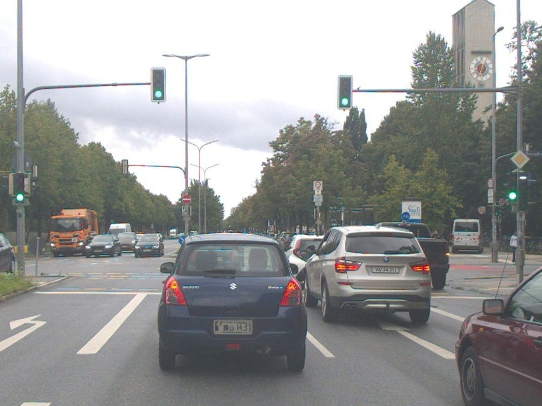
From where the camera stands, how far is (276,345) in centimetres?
846

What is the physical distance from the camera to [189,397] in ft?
27.1

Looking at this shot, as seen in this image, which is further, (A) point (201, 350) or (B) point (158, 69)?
(B) point (158, 69)

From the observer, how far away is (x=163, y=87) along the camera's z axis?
23.9 m

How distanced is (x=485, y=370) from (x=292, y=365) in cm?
247

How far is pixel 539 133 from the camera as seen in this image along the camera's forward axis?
212ft

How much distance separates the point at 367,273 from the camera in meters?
13.5

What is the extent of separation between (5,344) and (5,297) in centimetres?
692

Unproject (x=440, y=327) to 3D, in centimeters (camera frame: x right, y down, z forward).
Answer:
(283, 200, 1371)

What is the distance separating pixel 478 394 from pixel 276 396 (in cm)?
195

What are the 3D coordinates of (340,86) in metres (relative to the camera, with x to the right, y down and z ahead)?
(2.05, -3.31, 24.41)

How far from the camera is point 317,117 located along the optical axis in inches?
2977

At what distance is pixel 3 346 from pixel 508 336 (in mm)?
6824

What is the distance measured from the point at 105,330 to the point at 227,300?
473 cm

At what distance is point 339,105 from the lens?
80.2 ft

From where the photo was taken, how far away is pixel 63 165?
6733cm

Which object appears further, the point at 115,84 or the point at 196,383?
the point at 115,84

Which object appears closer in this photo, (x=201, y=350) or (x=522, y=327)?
(x=522, y=327)

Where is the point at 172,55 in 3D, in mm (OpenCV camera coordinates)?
(-6483, -9325, 53369)

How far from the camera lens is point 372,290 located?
13.4 meters

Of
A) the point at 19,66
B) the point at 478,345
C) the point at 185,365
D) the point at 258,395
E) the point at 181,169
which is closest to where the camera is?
the point at 478,345

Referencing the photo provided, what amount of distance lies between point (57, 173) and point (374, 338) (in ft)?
182

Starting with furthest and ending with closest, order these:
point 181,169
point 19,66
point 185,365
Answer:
point 181,169 → point 19,66 → point 185,365
